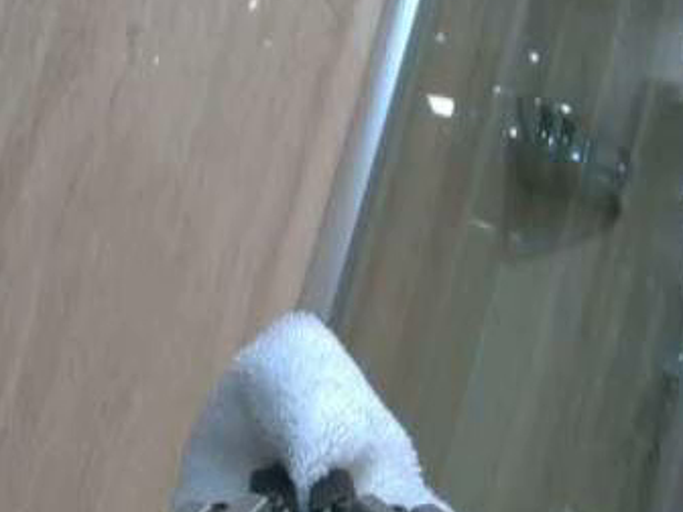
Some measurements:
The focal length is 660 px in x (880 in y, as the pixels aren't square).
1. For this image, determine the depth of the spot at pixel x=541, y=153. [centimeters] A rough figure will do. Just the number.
74
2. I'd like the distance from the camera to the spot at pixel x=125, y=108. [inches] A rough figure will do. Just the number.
19
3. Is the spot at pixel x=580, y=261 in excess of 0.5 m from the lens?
yes
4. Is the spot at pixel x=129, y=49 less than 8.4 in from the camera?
no
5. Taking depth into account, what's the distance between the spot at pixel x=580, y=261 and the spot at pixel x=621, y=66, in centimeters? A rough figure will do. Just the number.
17
